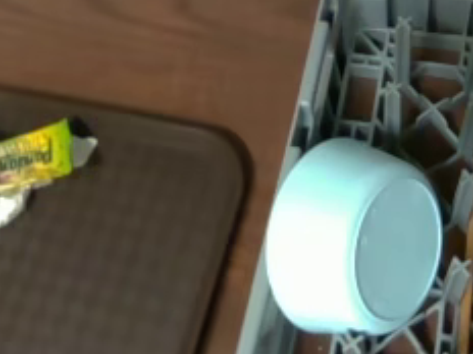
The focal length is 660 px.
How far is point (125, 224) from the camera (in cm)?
50.3
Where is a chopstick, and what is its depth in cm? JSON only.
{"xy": [471, 222], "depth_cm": 45.2}
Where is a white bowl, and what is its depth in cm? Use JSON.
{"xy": [355, 230], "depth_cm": 35.3}
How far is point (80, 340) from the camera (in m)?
0.462
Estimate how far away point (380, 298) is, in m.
0.366
